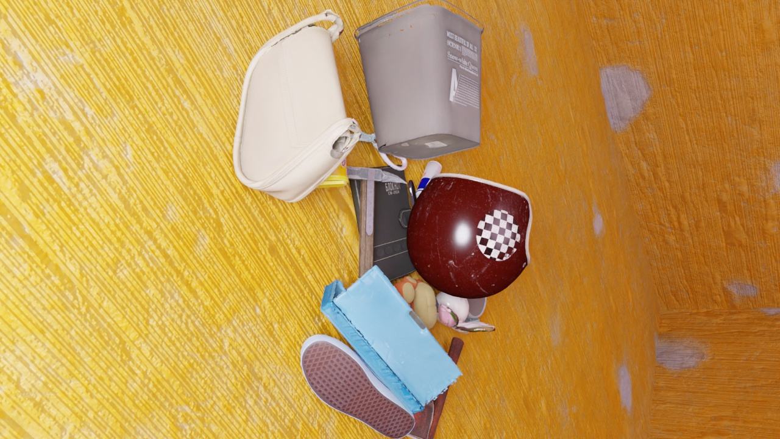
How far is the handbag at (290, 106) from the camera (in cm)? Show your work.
Edges: (297, 23), (297, 201)
True size across the view ≈ 24.7 cm
Size in the image = 201 - 23 = 178 px
Focal length ≈ 560 px
Distance = focal length * true size / size in the image = 560 * 24.7 / 178 = 77.7 cm
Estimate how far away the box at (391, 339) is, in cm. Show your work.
Edges: (335, 280), (435, 399)
True size across the view ≈ 24.1 cm
Size in the image = sqrt((435 - 335)^2 + (399 - 280)^2) = 155 px
Distance = focal length * true size / size in the image = 560 * 24.1 / 155 = 87.1 cm
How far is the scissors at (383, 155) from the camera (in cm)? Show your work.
Edges: (360, 133), (405, 168)
True size across the view ≈ 10.4 cm
Size in the image = sqrt((405 - 360)^2 + (168 - 133)^2) = 57 px
Distance = focal length * true size / size in the image = 560 * 10.4 / 57 = 102.2 cm
